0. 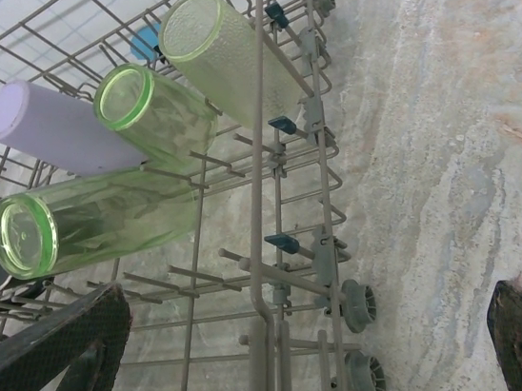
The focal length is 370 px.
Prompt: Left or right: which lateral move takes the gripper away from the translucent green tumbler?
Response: right

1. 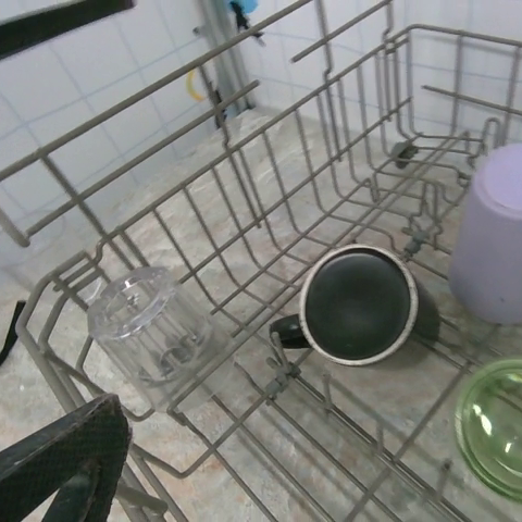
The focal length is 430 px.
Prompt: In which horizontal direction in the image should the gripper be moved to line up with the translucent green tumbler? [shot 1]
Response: right

